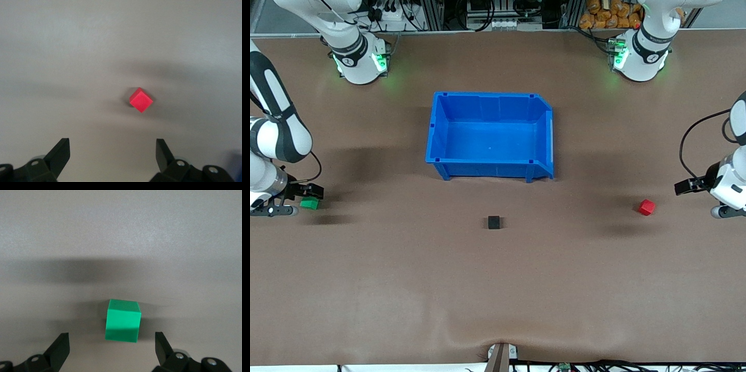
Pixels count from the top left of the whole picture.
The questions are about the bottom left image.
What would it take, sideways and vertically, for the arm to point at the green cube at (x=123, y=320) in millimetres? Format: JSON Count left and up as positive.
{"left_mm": -12, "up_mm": 25}
